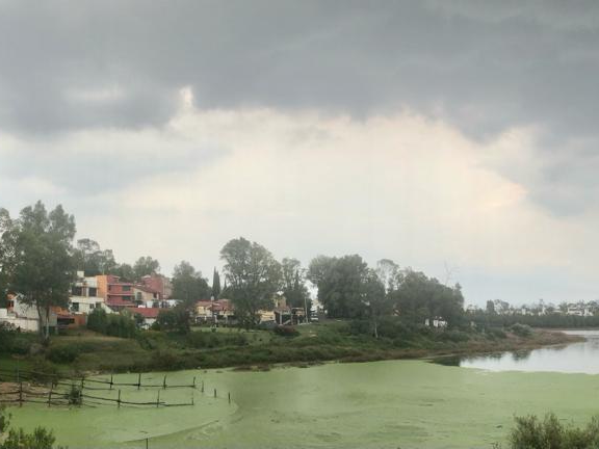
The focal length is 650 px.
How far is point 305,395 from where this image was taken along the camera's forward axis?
117ft

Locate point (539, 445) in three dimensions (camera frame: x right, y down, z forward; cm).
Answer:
(598, 551, 1597)

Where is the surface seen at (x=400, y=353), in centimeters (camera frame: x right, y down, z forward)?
(1118, 1426, 7101)

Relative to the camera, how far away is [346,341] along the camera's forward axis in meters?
73.4

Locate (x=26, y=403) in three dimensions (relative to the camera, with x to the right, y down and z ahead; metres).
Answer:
(-12.57, 8.28, 30.25)

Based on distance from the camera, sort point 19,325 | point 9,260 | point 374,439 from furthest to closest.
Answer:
point 19,325 > point 9,260 > point 374,439

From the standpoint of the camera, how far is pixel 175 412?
2899 centimetres

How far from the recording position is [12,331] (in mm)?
52535

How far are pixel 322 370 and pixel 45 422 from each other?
29.8 metres

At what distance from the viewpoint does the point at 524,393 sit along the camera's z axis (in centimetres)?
3515

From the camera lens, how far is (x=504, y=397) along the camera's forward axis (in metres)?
33.5

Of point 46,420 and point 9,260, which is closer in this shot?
point 46,420

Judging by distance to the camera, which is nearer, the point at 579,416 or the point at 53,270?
the point at 579,416

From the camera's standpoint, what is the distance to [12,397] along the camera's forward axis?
104 feet

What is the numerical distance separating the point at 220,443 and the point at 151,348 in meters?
34.9

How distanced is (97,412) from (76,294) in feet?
147

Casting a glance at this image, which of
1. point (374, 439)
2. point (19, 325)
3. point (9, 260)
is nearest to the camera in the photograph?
point (374, 439)

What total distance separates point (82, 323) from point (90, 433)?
4157 cm

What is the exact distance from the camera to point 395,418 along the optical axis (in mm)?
26784

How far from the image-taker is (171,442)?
2215 cm

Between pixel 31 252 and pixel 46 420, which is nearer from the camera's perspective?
pixel 46 420

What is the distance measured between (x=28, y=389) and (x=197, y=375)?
13.3 m

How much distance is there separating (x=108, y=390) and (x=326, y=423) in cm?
1387
